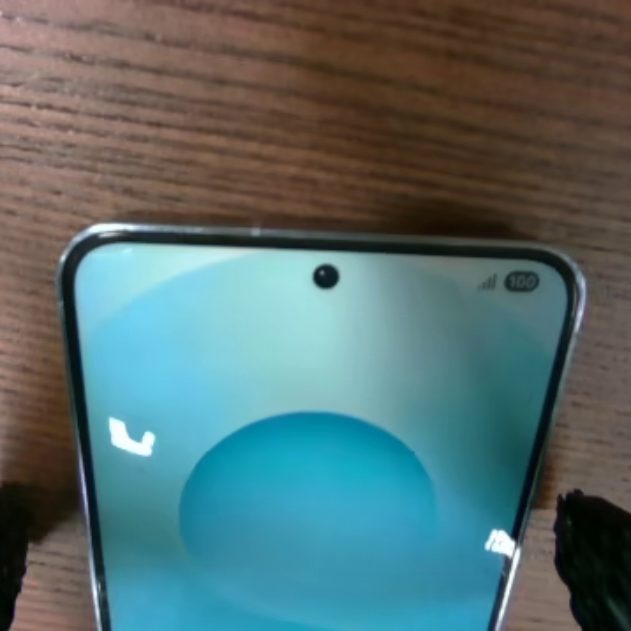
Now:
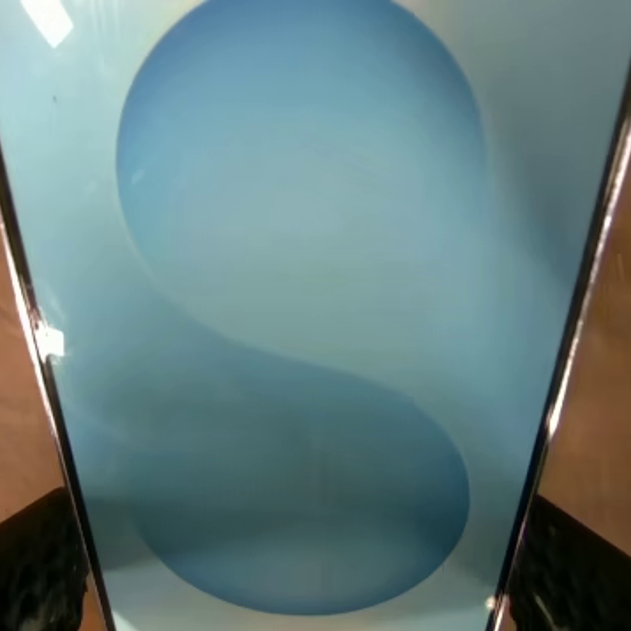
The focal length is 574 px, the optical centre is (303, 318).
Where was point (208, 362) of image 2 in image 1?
out of view
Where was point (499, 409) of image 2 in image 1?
out of view
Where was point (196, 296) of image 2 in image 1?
out of view
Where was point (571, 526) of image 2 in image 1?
on the gripper
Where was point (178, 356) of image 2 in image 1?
out of view
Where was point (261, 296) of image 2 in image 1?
out of view
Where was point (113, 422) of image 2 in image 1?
out of view
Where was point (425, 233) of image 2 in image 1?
out of view
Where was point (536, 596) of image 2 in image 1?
on the gripper
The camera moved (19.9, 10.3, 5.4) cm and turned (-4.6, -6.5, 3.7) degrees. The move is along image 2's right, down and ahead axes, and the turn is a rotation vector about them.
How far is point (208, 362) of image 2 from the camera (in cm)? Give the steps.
Match in image 1: out of view, so can't triangulate
Estimated depth ≈ 7.5 cm
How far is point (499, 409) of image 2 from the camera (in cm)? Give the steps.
Match in image 1: out of view, so can't triangulate
Estimated depth ≈ 7.8 cm
